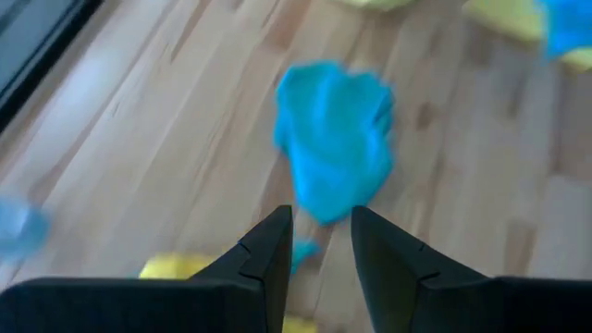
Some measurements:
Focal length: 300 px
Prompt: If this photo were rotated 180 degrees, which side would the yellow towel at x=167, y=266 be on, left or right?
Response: right

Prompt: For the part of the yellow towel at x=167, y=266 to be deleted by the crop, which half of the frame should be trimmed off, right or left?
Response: left

